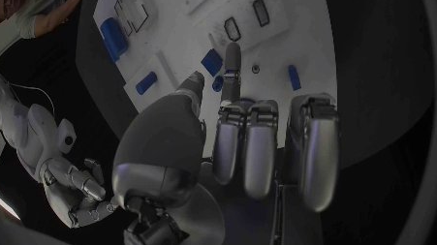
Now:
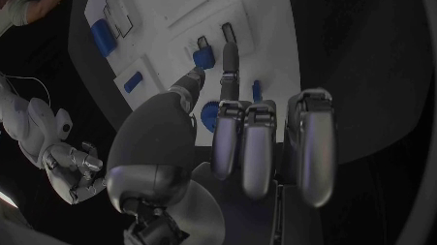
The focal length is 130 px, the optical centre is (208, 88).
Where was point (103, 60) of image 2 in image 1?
[112, 67]
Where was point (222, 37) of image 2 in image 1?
[253, 16]
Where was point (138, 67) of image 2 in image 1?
[151, 66]
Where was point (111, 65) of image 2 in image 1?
[121, 71]
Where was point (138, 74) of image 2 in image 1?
[151, 74]
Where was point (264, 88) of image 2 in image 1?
[300, 72]
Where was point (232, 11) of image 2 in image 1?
out of view
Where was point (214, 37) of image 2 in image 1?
[244, 17]
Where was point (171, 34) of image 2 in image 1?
[192, 22]
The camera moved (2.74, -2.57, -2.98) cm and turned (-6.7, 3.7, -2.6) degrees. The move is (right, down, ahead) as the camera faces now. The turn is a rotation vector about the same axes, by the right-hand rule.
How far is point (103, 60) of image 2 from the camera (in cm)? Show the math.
Same point in image 1: (112, 67)
Lens distortion: too large to triangulate
Depth: about 29.0 cm
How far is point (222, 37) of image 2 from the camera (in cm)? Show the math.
Same point in image 1: (253, 16)
Lens distortion: too large to triangulate
Depth: about 15.3 cm
